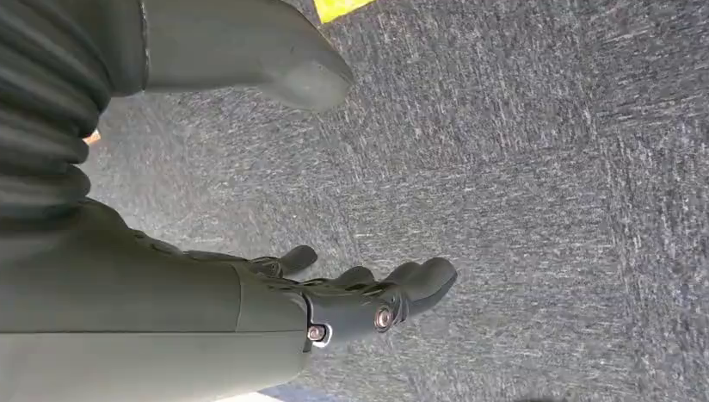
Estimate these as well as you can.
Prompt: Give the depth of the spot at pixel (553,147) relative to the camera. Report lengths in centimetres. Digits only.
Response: 59.2

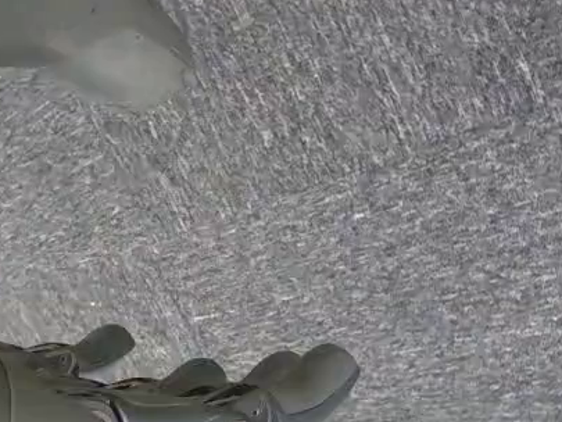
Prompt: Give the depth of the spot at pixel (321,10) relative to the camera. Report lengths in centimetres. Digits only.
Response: 65.4

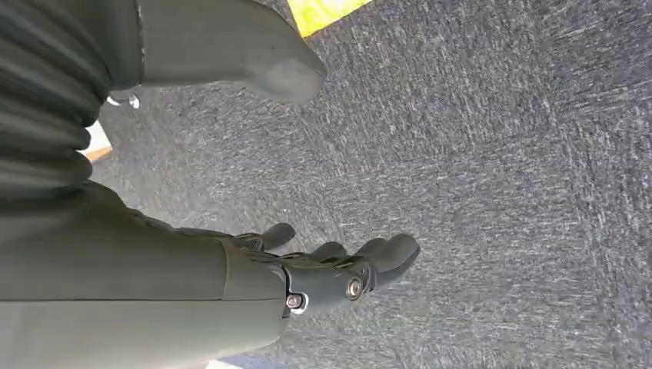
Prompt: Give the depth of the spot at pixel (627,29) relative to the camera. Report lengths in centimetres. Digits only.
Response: 45.6

